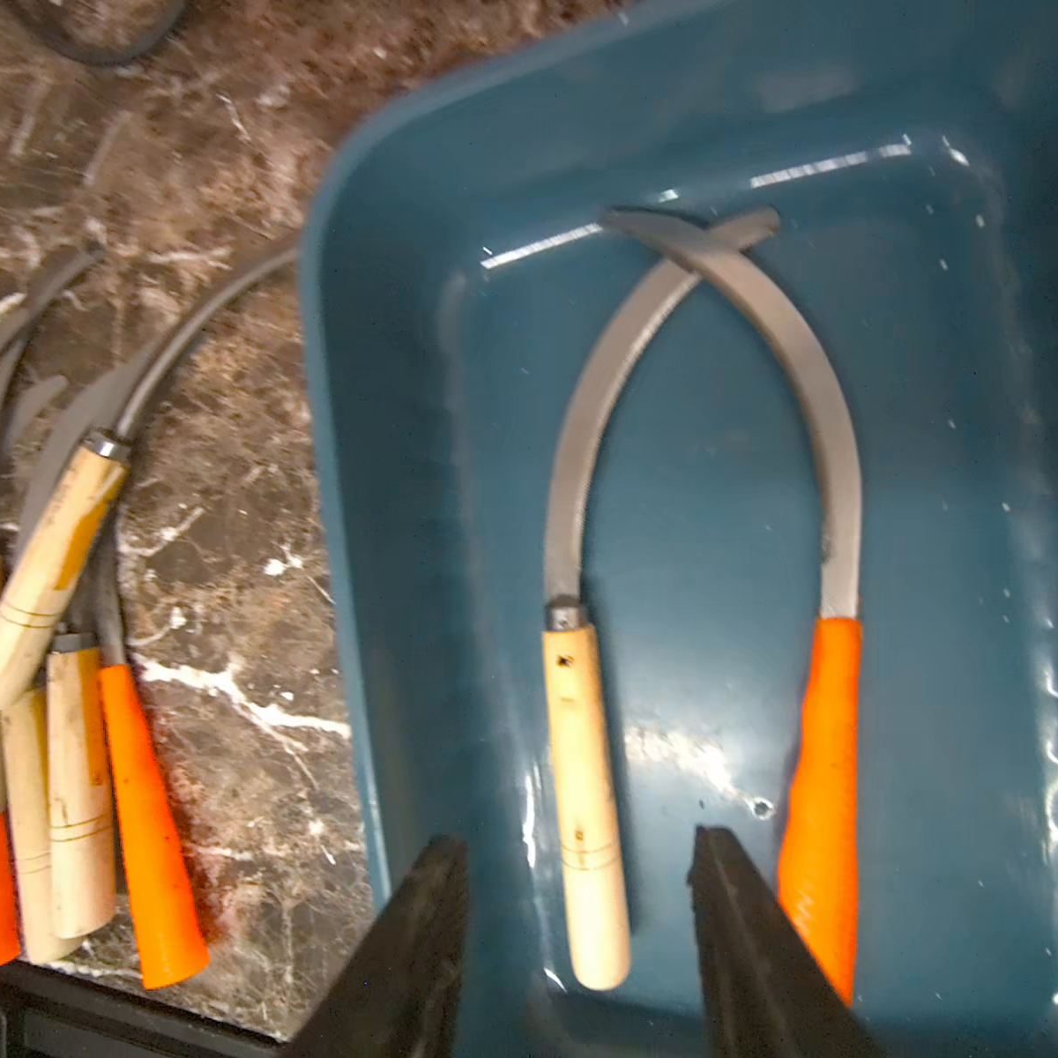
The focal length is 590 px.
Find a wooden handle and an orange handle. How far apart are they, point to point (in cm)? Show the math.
Wooden handle: at (592, 853), depth ≈ 21.9 cm
Orange handle: at (821, 843), depth ≈ 20.8 cm
Difference across the image ≈ 8.1 cm
Depth difference = 21.9 - 20.8 = 1.1 cm
Straight-line distance = √(difference across the image² + depth difference²) = √(8.1² + 1.1²) = 8.2 cm
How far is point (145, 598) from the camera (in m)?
0.305
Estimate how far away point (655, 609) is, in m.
0.234
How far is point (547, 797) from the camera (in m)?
0.246
